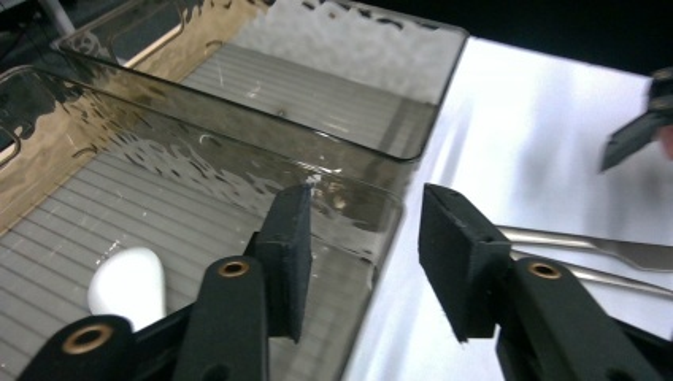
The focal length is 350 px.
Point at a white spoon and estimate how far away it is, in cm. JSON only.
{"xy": [126, 286], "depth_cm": 20.3}
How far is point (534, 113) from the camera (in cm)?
32.3
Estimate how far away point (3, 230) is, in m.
0.234
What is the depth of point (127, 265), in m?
0.211
